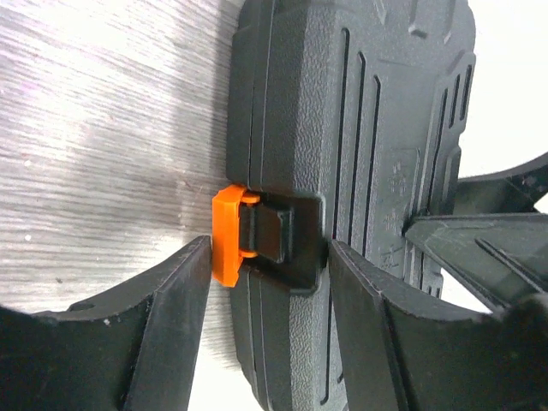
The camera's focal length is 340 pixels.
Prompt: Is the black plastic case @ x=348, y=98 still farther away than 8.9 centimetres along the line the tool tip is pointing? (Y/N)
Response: N

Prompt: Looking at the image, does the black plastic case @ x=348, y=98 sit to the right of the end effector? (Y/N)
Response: Y

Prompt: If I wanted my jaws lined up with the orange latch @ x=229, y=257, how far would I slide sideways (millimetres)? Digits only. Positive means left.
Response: +18

